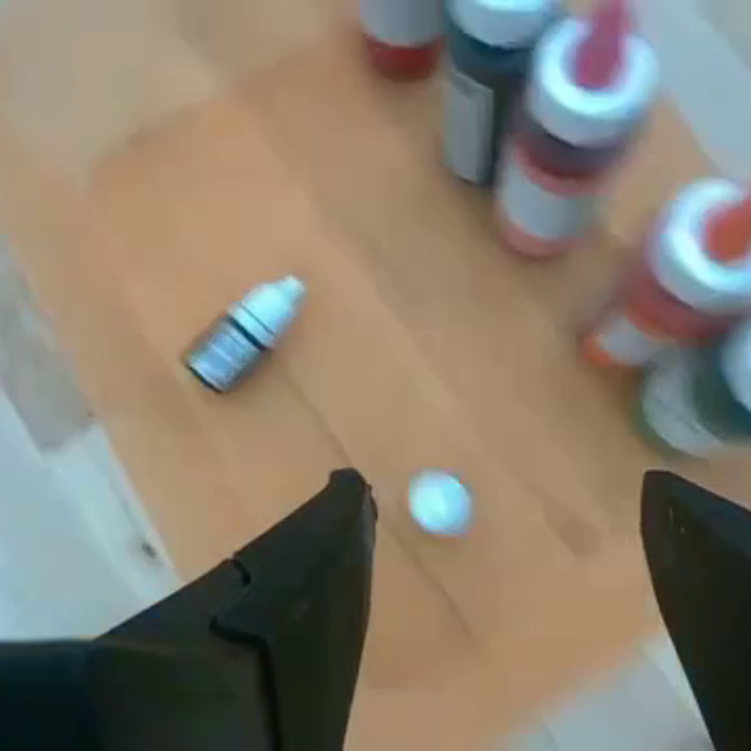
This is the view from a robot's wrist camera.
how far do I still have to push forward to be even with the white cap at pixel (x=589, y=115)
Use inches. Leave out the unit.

3.2

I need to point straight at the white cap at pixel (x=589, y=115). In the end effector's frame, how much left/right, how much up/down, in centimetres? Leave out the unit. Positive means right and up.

[2.4, 5.8]

